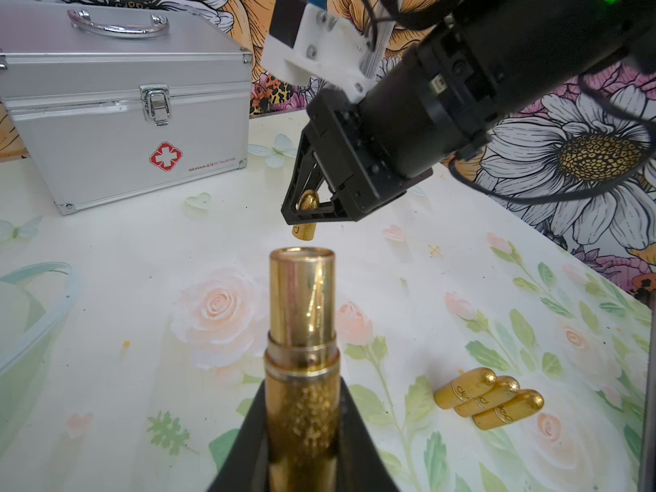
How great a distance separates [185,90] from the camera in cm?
31.0

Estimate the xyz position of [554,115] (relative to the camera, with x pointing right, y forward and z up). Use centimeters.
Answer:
(42.2, 55.1, 23.0)

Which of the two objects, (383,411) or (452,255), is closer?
(383,411)

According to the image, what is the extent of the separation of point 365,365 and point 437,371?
86 millimetres

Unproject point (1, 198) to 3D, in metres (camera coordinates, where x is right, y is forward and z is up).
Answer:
(-0.390, 0.295, 0.053)

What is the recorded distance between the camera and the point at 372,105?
0.516ft

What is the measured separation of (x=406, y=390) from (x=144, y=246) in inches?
12.92

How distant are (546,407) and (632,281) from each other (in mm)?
413

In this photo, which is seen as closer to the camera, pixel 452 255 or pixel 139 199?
pixel 139 199

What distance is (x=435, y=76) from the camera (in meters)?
0.134

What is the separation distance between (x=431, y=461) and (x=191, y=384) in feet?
0.740

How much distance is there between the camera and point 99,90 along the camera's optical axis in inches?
9.96

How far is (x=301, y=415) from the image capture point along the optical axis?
6.4 cm

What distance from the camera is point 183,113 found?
0.325 m

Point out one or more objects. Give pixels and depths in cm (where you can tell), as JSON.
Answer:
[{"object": "lipstick", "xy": [301, 340]}, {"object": "rose-printed counter", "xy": [132, 255], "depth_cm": 30.0}, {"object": "cap", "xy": [302, 232]}, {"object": "spare lipsticks", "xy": [488, 398], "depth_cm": 26.5}]

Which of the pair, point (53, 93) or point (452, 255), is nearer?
point (53, 93)

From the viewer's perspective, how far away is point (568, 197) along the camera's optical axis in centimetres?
58.3

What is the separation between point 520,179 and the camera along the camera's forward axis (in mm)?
624
